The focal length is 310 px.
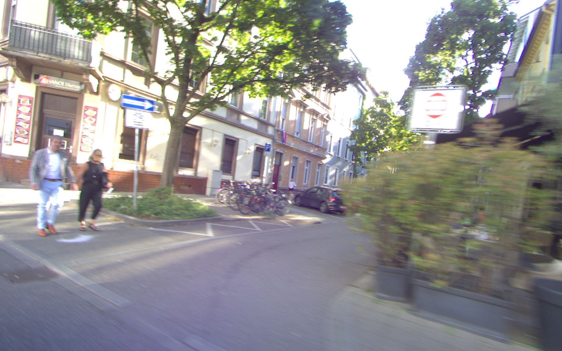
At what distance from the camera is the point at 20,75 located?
34.6 feet

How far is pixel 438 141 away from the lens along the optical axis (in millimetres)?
6043

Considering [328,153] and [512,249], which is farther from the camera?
[328,153]

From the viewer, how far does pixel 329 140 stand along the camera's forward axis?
31960mm

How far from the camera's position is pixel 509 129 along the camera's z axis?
613 cm

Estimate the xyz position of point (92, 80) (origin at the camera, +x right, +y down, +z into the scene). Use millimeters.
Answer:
(-6714, -3242, 11054)

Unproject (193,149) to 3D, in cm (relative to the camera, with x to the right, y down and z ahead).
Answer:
(-459, -132, 1600)

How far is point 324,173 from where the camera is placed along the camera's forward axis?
3063cm

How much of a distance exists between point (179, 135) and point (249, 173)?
10.2 m

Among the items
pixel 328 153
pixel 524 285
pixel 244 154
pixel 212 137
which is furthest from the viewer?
pixel 328 153

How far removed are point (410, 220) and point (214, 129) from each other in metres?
14.3

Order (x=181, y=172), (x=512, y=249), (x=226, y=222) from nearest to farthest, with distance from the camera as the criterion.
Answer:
(x=512, y=249) → (x=226, y=222) → (x=181, y=172)

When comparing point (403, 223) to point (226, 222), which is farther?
point (226, 222)

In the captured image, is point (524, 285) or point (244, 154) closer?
point (524, 285)

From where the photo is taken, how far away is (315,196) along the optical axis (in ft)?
60.1

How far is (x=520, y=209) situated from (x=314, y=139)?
24812mm

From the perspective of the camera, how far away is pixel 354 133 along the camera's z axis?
104 feet

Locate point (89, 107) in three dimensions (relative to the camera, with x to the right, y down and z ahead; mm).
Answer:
(-7146, -2423, 11551)

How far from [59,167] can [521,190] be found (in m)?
6.82

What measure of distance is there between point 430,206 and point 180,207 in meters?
6.99

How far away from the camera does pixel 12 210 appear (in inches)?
284

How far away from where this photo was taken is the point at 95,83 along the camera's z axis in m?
11.3

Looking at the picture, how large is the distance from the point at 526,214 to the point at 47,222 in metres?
7.52
